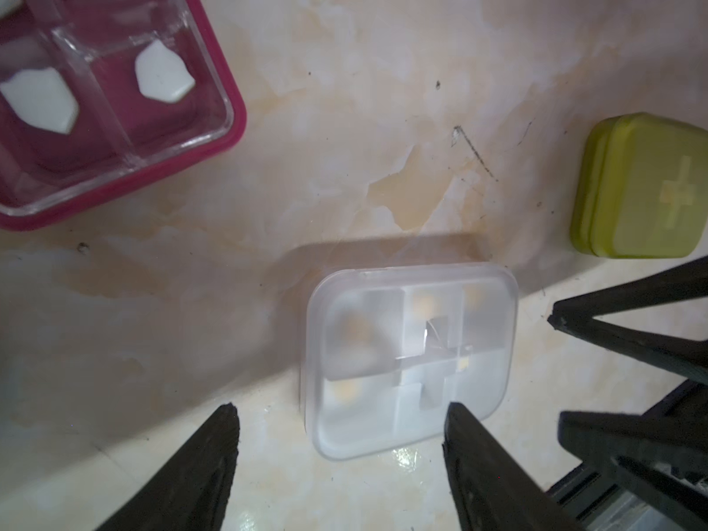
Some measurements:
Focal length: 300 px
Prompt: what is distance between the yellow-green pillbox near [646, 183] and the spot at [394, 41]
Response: Roughly 14.8 centimeters

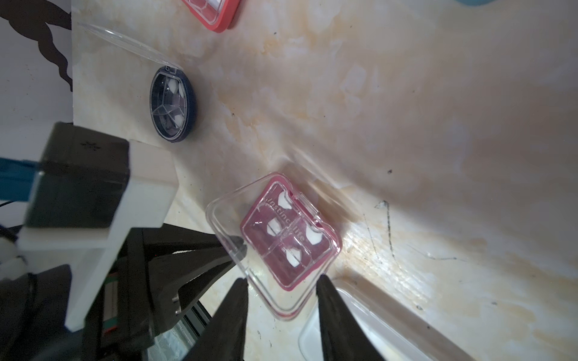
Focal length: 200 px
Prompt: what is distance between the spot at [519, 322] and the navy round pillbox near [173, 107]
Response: Roughly 30.4 centimeters

